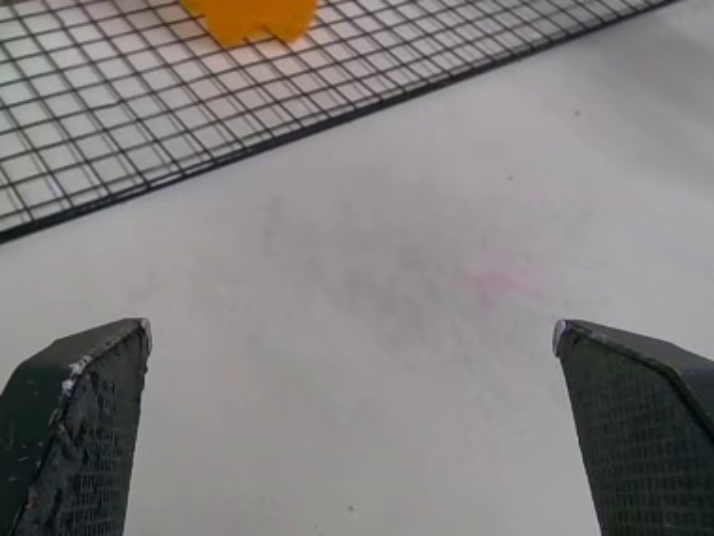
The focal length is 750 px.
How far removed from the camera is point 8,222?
0.198 m

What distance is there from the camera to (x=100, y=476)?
0.076 m

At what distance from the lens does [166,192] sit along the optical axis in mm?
215

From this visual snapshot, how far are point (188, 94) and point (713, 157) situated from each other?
191mm

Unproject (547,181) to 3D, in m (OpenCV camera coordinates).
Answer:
(0.063, -0.029, 0.254)

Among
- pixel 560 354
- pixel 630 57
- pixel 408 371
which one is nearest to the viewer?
pixel 560 354

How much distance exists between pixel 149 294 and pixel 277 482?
60 millimetres

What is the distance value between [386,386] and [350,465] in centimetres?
2.5

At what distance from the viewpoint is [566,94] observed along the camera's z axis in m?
0.289

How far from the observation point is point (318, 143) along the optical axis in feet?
0.802

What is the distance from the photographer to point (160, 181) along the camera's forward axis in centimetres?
22.1

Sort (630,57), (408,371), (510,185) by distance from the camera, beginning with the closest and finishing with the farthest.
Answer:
1. (408,371)
2. (510,185)
3. (630,57)

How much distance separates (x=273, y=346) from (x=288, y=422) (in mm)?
22

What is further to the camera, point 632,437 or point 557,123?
point 557,123

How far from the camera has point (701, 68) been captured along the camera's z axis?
1.046 ft

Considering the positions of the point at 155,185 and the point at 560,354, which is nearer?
the point at 560,354

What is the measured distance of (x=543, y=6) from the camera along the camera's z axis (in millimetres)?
336

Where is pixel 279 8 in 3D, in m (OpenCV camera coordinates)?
(-0.029, -0.094, 0.268)

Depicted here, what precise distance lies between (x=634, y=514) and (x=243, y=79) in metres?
0.213

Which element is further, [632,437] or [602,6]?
[602,6]

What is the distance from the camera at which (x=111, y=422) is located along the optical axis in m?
0.081

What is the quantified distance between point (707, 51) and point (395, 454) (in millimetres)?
246

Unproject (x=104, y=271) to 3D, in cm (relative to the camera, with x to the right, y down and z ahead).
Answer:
(-6.7, 0.1, 19.0)
